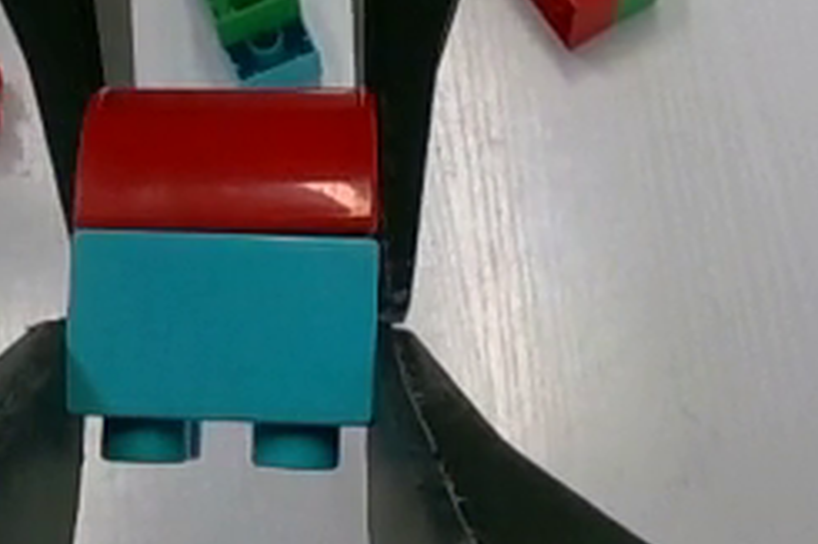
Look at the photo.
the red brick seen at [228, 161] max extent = 3.1 cm.
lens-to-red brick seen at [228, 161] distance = 13.7 cm.
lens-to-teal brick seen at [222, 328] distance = 13.2 cm.
